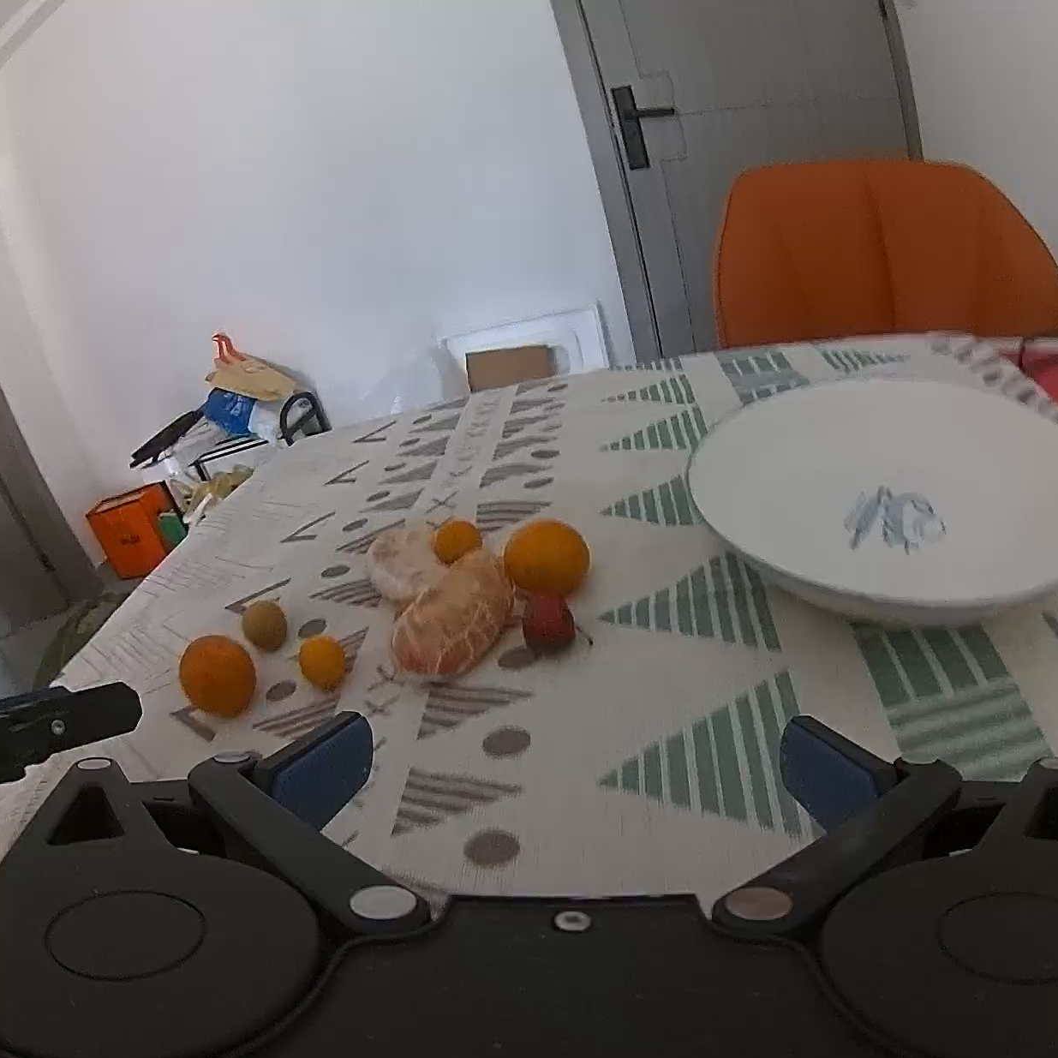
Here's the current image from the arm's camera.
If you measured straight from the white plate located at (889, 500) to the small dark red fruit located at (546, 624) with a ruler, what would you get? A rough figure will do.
179 millimetres
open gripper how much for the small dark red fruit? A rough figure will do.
21 millimetres
